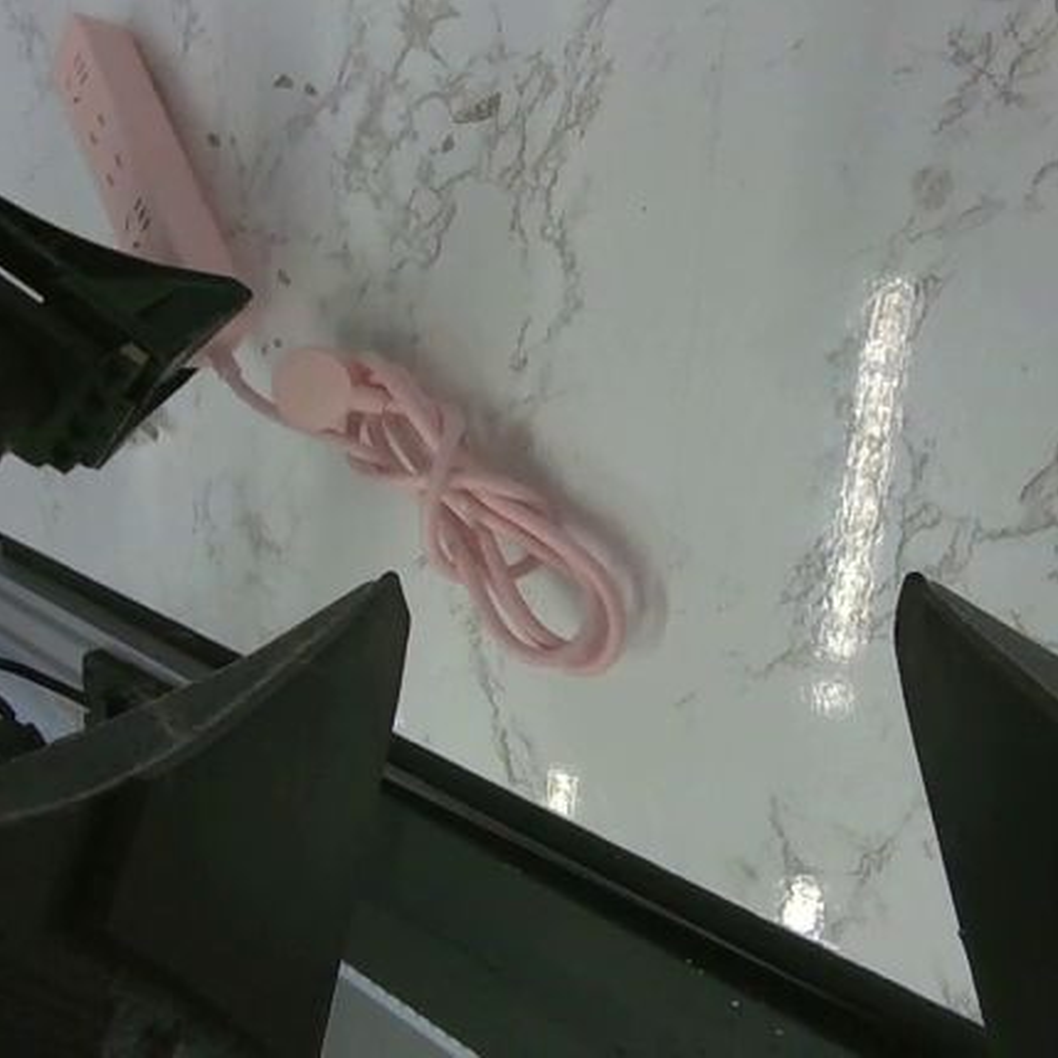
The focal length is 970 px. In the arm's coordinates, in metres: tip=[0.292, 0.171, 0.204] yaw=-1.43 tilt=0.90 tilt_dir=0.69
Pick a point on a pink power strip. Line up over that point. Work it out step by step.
Pink power strip: at (136, 159)
Going straight down, the gripper lands at: (980, 464)
Offset right in the image ≈ -0.389 m
Offset up in the image ≈ 0.129 m
Image right, in the arm's axes = (cos(yaw), sin(yaw)) = (cos(-1.43), sin(-1.43)) = (0.140, -0.990)
Image up, in the arm's axes = (-sin(yaw), cos(yaw)) = (0.990, 0.140)
Move = offset right × image right + offset up × image up = -0.389 × (0.140, -0.990) + 0.129 × (0.990, 0.140) = (0.073, 0.403) m
Target = tip + move = (0.292, 0.171) + (0.073, 0.403) = (0.365, 0.574) m
Length of the move = √(0.073² + 0.403²) = 0.410 m
Lined up to begin with (within 0.02 m)? 0.410 ≥ 0.02, so no
